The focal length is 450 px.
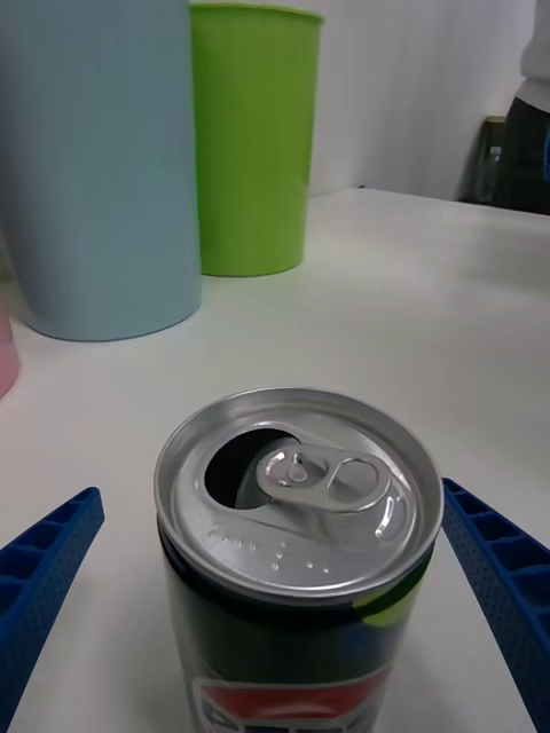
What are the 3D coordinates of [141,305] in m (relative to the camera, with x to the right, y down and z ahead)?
(-0.098, -0.047, 0.335)

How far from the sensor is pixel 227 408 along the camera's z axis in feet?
0.328

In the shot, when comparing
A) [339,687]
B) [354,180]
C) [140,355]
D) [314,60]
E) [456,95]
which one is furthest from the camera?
[456,95]

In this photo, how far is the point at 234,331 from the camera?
1.170 ft

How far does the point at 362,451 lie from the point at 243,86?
376mm

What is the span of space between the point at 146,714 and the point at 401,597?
0.110 meters

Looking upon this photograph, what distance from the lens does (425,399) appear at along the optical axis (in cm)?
27.9

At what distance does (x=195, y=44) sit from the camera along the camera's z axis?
1.158ft

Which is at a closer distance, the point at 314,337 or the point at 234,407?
the point at 234,407

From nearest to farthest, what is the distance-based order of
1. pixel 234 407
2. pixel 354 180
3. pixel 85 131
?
pixel 234 407 → pixel 85 131 → pixel 354 180

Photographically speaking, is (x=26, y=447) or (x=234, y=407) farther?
(x=26, y=447)

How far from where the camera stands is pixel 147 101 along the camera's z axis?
0.903 feet

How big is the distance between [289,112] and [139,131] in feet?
0.567

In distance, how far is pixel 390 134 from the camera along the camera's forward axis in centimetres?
94.5

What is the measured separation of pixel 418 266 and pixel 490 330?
0.164 meters

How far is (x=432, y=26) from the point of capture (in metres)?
0.920

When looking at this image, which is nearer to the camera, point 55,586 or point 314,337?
point 55,586

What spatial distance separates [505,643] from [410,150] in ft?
3.732

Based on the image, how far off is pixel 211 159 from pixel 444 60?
2.999ft

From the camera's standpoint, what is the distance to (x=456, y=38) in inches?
40.34

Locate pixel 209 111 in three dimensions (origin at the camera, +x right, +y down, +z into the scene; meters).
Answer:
(-0.054, -0.218, 0.378)

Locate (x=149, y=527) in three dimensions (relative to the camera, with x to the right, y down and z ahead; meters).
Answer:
(-0.053, 0.068, 0.193)

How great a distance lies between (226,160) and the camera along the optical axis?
40.0cm
